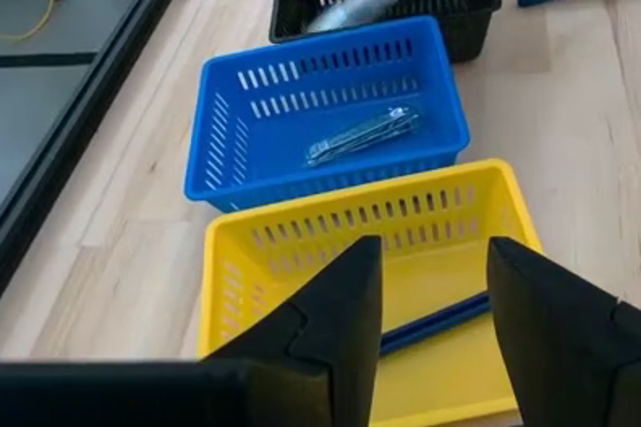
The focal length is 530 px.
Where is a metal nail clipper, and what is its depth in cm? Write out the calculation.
Location: (360, 133)
Endpoints: (308, 156), (416, 113)
Size in the image = √((416 - 308)² + (156 - 113)²) = 116 px
Actual size ≈ 7.6 cm
Distance from the camera = focal length × actual size / size in the image = 530 × 7.6 / 116 = 34.7 cm
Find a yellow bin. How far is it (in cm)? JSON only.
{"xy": [431, 279], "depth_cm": 28.4}
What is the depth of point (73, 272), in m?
0.326
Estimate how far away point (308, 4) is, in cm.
43.0
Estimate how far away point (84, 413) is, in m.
0.035
